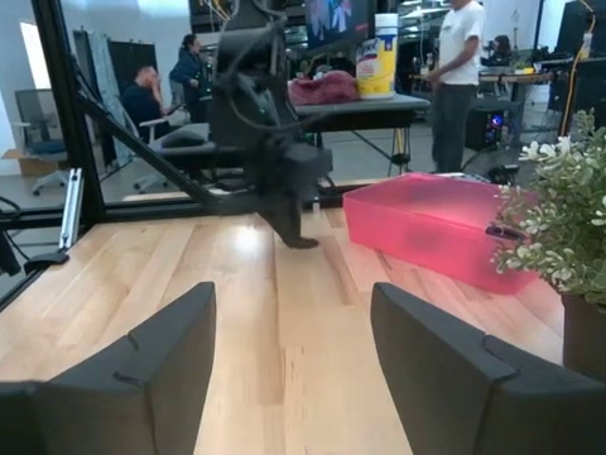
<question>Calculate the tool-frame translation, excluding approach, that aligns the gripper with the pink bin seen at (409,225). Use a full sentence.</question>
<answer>Aligning the claw with the pink bin seen at (409,225) in gripper coordinates takes 17.5 centimeters right and 11.6 centimeters down.</answer>
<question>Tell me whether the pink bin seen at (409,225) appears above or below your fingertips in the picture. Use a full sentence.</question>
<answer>In the picture, the pink bin seen at (409,225) is above the fingertips.</answer>
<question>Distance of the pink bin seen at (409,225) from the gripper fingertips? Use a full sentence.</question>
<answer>The distance from the fingertips to the pink bin is 43.5 centimeters.</answer>
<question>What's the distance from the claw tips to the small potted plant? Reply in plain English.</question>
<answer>Straight-line range from the fingertips to the small potted plant: 23.0 centimeters.</answer>
